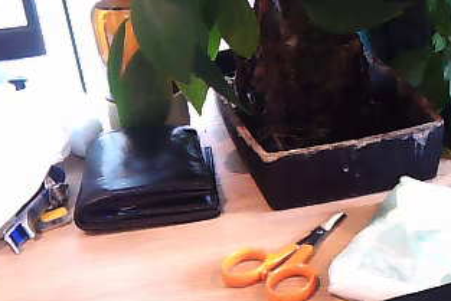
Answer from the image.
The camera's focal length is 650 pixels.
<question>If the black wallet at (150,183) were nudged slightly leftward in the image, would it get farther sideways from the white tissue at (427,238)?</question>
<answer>yes</answer>
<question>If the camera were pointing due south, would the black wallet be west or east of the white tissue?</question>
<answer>east</answer>
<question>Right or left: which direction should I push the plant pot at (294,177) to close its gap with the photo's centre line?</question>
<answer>left</answer>
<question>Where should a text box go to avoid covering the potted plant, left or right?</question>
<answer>left</answer>
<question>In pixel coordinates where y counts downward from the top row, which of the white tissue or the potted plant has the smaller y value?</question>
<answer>the potted plant</answer>
